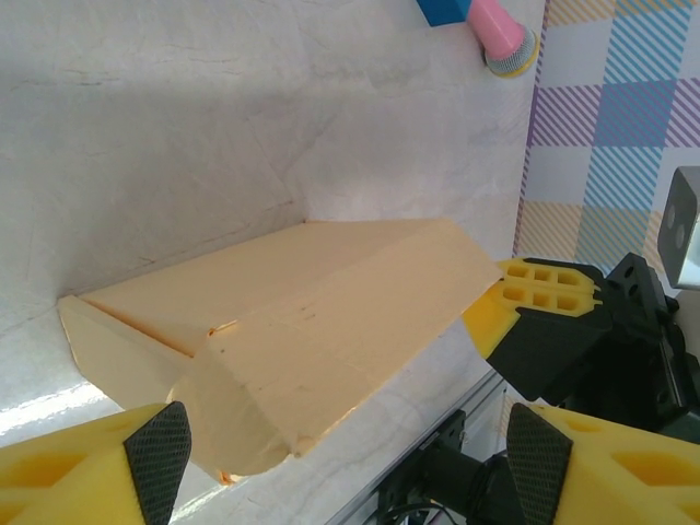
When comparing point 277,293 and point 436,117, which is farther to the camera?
point 436,117

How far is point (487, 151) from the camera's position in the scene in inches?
20.11

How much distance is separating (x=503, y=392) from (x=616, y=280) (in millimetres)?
601

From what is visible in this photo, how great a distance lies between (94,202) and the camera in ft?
0.594

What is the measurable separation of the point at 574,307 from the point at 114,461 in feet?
0.648

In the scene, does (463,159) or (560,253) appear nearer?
(463,159)

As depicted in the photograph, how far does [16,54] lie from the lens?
152mm

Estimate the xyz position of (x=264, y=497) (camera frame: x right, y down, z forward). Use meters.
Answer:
(-0.056, 0.164, 0.300)

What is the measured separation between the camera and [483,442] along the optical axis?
2.365 ft

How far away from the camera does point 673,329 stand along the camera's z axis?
0.195 meters

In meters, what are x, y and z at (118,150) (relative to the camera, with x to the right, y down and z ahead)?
(-0.098, -0.049, 0.185)

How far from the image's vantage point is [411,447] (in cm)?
49.1

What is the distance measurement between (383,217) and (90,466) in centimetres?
31.1

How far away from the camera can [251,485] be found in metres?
0.288

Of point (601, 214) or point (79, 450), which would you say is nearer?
point (79, 450)

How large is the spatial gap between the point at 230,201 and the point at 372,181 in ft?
0.447

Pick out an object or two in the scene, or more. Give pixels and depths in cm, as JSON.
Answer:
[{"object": "paper box", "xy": [317, 328], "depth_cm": 13.2}, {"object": "pink stick", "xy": [492, 23], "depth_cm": 39.7}, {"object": "pale table", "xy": [219, 108], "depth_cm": 22.0}]

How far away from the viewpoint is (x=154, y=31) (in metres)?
0.188
